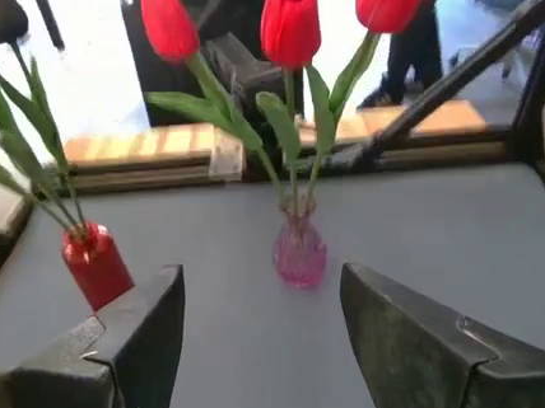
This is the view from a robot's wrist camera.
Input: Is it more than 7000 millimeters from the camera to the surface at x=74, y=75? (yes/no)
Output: No.
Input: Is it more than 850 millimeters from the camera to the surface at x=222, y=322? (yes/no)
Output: No.
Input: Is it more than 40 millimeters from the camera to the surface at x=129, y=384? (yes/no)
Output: Yes.
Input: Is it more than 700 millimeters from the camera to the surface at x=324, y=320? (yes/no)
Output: No.
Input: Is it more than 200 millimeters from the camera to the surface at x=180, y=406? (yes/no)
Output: Yes.
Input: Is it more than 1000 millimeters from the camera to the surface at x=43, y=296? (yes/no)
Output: No.
